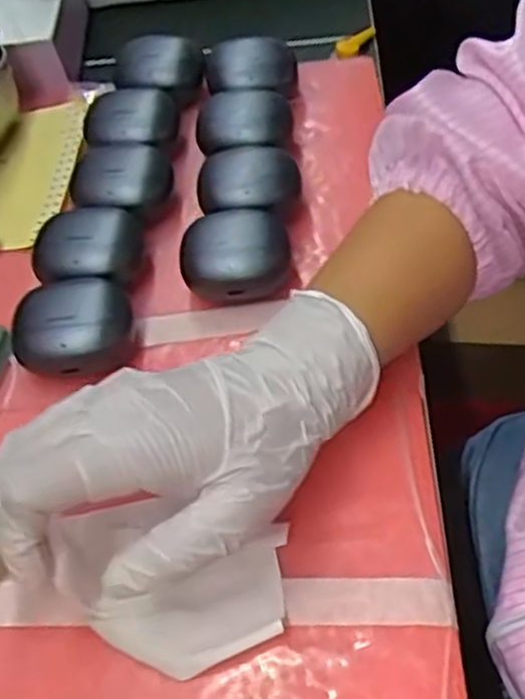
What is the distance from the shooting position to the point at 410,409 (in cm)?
35.5

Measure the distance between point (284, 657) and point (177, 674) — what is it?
1.63 inches

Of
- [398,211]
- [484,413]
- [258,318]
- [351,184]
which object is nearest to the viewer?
[398,211]

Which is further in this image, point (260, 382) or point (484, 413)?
point (484, 413)

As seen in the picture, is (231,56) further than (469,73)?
Yes

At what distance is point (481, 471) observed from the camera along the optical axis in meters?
0.470

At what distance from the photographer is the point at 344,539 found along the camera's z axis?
12.58 inches

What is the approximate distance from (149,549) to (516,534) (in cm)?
16.3

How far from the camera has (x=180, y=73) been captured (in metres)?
0.506

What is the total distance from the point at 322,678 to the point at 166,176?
0.961 ft

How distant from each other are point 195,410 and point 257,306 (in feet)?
0.429

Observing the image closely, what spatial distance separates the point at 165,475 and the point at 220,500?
0.82 inches

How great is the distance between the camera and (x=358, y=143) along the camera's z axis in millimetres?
486

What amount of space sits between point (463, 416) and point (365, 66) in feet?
1.069

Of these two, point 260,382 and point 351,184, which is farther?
point 351,184

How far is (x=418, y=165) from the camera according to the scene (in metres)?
0.340

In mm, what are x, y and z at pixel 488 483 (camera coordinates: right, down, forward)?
(141, 84, 463)

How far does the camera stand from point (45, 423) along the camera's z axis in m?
0.292

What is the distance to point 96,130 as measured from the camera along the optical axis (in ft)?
1.574

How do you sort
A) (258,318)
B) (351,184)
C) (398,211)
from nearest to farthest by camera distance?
(398,211) < (258,318) < (351,184)

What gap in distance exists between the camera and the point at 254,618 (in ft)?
0.983

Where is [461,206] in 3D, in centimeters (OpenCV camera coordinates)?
(8.8, -6.3, 33.5)

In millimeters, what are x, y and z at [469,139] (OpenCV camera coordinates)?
(89, -89, 326)
